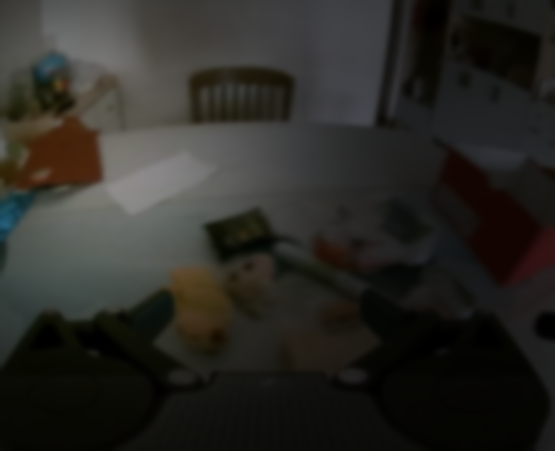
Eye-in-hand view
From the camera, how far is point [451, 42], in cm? 187.2 cm
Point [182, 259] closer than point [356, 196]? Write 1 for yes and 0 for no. 1
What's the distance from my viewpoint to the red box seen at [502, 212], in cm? 30.0 cm
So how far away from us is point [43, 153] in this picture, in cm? 40.7 cm
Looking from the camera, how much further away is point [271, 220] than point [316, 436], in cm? 33.7 cm
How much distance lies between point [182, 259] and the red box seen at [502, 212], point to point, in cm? 41.1 cm
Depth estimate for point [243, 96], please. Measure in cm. 120.4 cm
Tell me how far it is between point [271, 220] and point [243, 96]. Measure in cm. 101.4 cm
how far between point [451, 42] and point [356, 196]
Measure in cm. 259.0 cm
